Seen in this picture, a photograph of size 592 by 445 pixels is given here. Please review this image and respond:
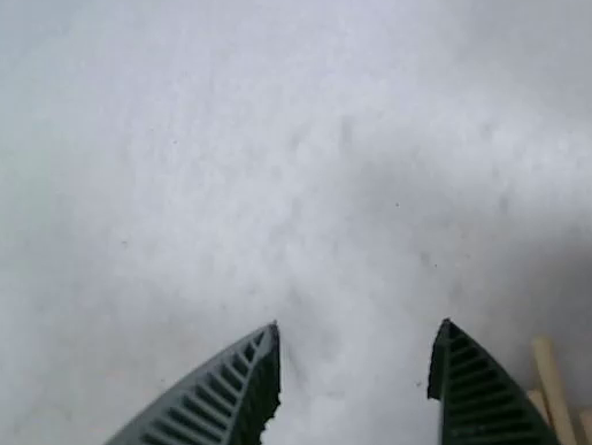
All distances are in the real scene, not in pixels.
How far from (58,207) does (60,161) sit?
2.2cm

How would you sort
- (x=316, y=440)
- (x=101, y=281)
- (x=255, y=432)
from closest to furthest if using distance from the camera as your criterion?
(x=255, y=432)
(x=316, y=440)
(x=101, y=281)

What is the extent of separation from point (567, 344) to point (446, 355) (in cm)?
7.8

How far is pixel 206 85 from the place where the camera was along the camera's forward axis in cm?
22.8

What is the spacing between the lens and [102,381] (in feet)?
0.614

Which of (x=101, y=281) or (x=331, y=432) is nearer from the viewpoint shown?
(x=331, y=432)

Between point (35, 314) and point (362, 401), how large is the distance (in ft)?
0.421

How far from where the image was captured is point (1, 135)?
0.236m

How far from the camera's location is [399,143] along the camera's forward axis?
20.3 centimetres

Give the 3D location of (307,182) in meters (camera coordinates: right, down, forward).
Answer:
(0.005, -0.016, 0.203)

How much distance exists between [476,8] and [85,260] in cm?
19.0

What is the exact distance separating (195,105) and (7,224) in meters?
0.092

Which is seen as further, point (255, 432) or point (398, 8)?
point (398, 8)

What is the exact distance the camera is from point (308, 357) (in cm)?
17.8

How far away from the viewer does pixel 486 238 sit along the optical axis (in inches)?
7.21

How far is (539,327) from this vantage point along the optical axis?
0.170 m

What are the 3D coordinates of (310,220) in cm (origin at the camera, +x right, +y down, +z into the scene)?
(0.6, -0.1, 19.7)

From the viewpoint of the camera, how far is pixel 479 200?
189 mm

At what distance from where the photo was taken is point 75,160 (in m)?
0.225

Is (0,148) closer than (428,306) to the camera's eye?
No

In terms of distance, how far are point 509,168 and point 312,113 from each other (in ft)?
0.262

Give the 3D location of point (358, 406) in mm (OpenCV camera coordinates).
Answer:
(21, 61, 170)

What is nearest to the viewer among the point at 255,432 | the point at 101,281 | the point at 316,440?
the point at 255,432
